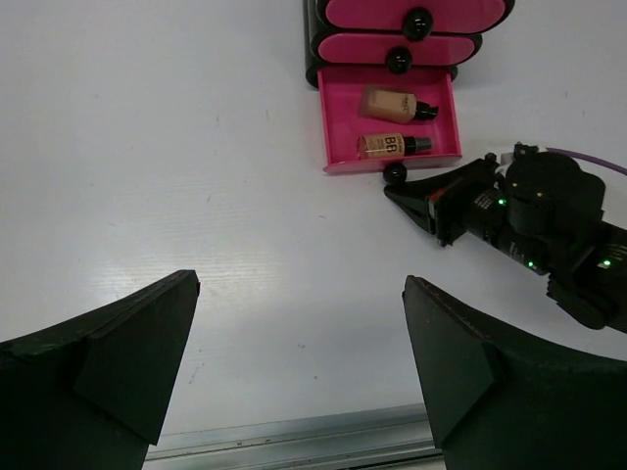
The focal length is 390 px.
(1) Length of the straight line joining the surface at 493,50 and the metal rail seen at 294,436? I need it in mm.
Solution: approx 591mm
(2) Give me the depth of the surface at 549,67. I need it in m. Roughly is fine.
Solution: It's about 0.56m away.
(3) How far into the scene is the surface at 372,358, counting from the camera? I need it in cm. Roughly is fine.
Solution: The camera is 47cm from the surface at 372,358.
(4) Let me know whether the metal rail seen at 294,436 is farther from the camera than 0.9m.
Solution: no
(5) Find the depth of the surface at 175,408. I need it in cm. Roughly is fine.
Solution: It's about 44cm away.
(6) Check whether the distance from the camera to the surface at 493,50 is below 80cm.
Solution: yes
